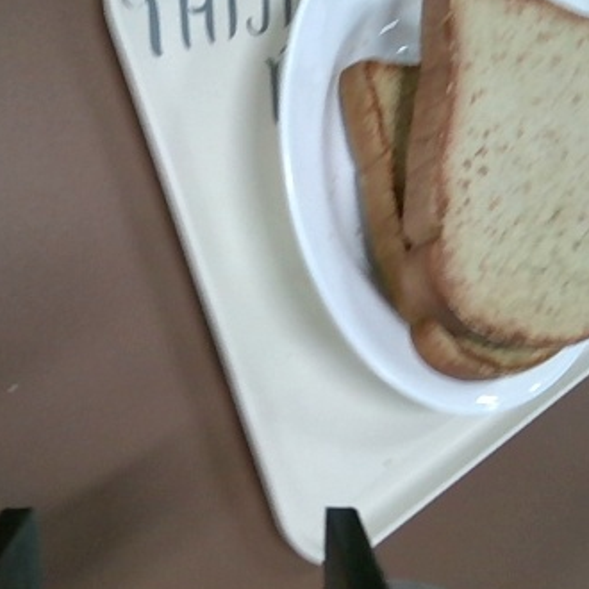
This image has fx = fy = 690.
How far should you strafe to line up with the white plate at pixel (357, 13), in m?
=> right 0.065 m
In the camera on the hand, the white plate at pixel (357, 13) is how much up or down from the gripper center line, in m?
=> up 0.158 m
How much more forward travel do the fingers need to be level with the white plate at pixel (357, 13), in m?
=> approx. 0.132 m
